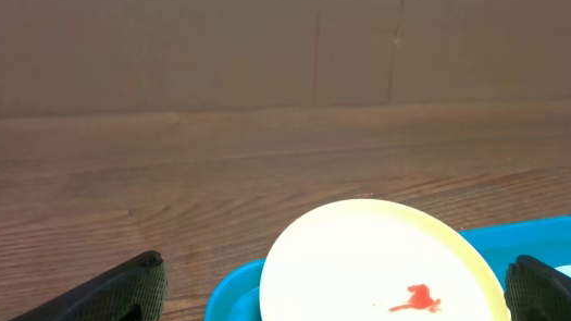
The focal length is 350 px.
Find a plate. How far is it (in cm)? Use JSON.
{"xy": [375, 275], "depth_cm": 29.8}
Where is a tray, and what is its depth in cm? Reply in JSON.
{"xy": [565, 241], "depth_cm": 37.0}
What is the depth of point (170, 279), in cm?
29.5
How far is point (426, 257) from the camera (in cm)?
31.4
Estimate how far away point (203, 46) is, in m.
0.56
